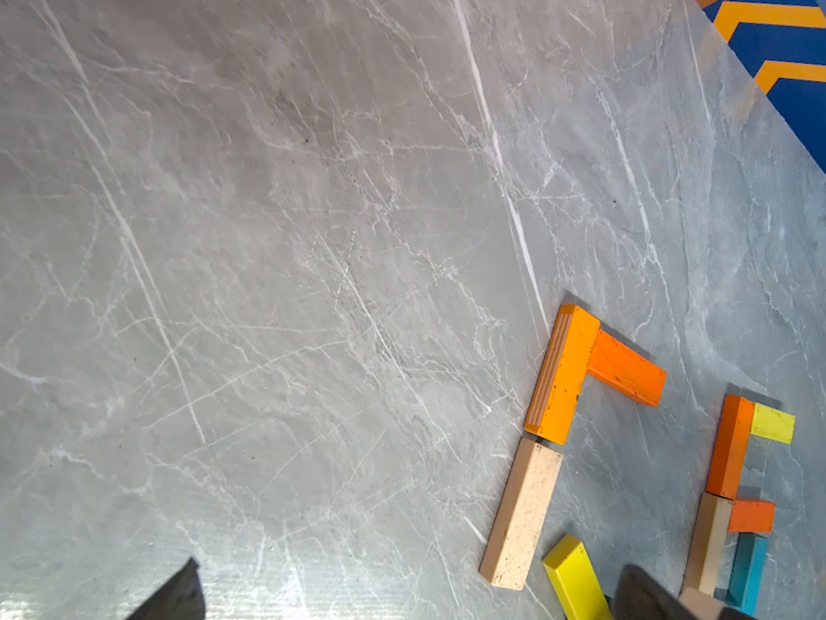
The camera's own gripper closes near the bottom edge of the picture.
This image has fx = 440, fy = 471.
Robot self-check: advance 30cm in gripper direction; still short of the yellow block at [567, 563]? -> no
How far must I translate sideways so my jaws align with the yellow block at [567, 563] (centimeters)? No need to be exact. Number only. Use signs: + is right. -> 11
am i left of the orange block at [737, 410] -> yes
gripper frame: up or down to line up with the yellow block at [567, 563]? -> down
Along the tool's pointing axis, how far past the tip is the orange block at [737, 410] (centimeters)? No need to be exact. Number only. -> 28
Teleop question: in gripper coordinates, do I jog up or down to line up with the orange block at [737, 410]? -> down
